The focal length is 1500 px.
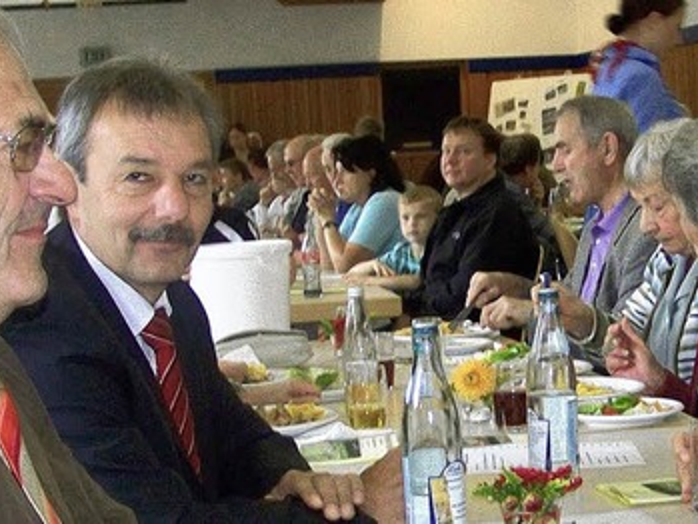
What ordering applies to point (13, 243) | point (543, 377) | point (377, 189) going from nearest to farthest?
point (13, 243) → point (543, 377) → point (377, 189)

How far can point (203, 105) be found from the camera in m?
2.55

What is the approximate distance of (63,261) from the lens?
7.58 feet

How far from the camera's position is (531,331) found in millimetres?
3619

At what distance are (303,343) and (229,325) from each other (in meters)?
0.30

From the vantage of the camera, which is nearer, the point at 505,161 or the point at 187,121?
the point at 187,121

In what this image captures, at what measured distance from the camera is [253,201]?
11.1m

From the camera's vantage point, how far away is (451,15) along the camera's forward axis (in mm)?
16525

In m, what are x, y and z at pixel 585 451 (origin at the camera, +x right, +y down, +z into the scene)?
(0.41, 0.33, 2.59)

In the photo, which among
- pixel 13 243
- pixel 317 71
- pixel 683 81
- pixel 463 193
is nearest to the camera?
pixel 13 243

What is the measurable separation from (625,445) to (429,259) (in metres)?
3.65

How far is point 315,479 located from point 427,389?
27cm

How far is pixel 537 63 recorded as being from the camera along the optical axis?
1669 cm

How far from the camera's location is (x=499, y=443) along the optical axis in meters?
2.72

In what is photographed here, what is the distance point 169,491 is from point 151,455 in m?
0.06

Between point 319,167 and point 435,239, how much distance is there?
2.36m

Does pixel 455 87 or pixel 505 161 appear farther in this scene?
pixel 455 87

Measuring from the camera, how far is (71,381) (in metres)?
2.11

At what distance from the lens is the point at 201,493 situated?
7.91ft

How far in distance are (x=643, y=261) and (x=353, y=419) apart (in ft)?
4.32

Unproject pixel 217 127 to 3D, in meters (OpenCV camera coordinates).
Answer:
(-0.23, -0.24, 2.65)

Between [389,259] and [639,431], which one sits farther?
[389,259]

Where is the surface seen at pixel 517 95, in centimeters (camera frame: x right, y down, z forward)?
(154, -153, 1368)
